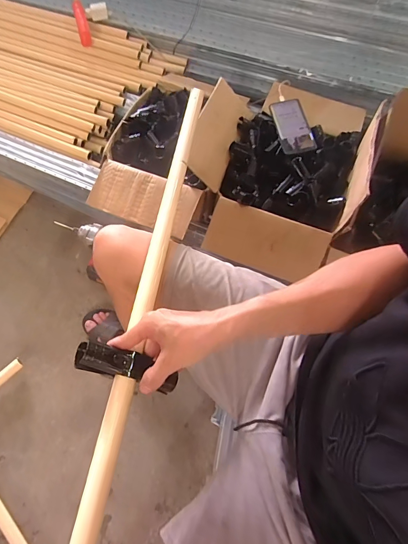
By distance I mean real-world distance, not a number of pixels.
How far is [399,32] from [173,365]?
4.107 ft

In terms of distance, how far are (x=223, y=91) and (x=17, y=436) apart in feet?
3.353

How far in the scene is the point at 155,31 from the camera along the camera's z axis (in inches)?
43.68

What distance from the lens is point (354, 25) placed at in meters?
1.136

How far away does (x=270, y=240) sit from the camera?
2.793ft

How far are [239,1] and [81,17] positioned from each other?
1.677 feet

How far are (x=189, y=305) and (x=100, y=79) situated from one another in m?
0.970

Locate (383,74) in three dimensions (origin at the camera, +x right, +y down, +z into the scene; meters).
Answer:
(0.516, -0.605, 1.140)

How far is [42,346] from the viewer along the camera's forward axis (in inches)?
36.26

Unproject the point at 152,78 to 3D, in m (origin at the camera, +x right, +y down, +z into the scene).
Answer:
(-0.192, -0.663, 1.145)

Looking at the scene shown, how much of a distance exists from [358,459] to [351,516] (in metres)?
0.051

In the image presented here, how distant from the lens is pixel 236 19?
1156 millimetres

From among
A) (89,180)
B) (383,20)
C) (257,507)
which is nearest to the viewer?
(257,507)

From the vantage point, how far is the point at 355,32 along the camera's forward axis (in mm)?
1150

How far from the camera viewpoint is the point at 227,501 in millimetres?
464

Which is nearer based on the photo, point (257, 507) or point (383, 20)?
point (257, 507)

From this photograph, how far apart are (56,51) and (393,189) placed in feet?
3.664

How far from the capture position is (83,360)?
16.08 inches

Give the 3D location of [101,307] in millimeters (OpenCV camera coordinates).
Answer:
(-305, 96, 966)

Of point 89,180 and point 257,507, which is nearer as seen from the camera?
point 257,507

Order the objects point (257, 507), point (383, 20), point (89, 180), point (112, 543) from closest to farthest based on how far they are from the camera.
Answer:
1. point (257, 507)
2. point (112, 543)
3. point (89, 180)
4. point (383, 20)

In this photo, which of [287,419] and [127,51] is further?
[127,51]

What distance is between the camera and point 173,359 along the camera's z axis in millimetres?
398
